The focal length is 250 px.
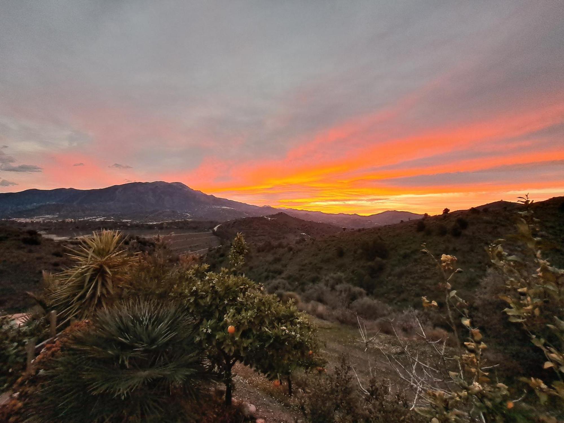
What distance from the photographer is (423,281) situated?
15711 mm

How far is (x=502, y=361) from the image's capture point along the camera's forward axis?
7.42 metres

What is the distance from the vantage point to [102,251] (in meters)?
6.86

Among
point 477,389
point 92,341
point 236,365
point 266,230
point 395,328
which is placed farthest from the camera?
point 266,230

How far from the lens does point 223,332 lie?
406cm

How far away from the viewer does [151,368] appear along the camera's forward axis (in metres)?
3.65

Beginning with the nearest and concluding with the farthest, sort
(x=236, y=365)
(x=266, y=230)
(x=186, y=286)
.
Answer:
(x=186, y=286) → (x=236, y=365) → (x=266, y=230)

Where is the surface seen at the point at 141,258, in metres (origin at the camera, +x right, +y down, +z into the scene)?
(-4.13, 1.38, 7.27)

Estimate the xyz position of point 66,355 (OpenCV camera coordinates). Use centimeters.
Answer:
(-331, 222, 379)

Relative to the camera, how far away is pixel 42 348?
5.85 meters

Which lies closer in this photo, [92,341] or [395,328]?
[92,341]

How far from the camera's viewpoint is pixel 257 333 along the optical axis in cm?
415

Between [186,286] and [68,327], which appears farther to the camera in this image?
[68,327]

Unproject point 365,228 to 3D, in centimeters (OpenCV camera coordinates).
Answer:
(1074, 224, 3177)

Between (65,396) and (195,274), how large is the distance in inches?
98.9

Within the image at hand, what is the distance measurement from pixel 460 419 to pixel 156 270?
20.7 ft

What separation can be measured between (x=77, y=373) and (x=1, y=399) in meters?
2.83

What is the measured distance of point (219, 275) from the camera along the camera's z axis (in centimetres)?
500

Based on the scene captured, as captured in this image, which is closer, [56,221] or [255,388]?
[255,388]

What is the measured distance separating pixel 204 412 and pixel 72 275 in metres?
5.16

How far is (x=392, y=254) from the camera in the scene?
2023 cm

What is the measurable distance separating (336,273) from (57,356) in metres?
17.5

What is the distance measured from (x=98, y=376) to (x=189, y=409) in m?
1.34
